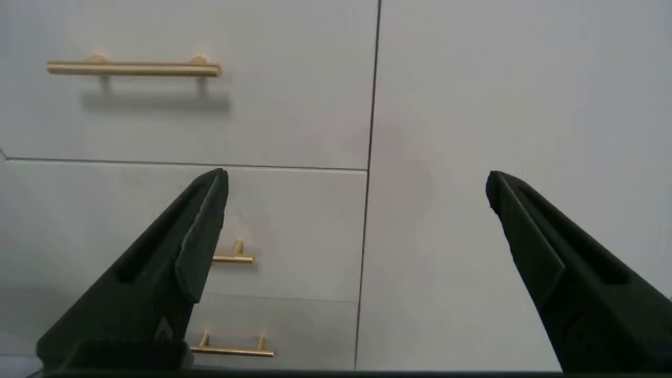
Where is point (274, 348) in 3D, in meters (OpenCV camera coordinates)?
(-0.107, 0.295, 0.632)

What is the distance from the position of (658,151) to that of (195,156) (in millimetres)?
507

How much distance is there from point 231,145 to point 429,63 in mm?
219

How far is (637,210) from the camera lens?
42.0 centimetres

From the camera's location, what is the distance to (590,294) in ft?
0.256

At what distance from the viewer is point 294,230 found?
44.8cm

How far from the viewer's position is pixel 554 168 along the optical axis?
0.382 meters

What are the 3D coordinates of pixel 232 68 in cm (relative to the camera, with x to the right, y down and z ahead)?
(-9.4, -11.3, 32.2)

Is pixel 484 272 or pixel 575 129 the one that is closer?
pixel 575 129

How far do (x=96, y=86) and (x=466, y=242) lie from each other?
46.0cm

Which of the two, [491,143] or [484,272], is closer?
[491,143]

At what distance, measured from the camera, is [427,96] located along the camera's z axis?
33.4 centimetres

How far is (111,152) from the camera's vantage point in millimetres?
380

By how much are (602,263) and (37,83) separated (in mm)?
449

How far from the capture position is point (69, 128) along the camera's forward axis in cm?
36.3

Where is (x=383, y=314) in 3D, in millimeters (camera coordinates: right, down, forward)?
(84, 208, 565)

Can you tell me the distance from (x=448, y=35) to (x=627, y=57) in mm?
167

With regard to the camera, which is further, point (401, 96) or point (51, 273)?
point (51, 273)

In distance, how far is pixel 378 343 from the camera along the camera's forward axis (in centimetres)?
62.1

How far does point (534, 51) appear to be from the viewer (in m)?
0.307

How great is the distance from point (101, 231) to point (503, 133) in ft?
1.680
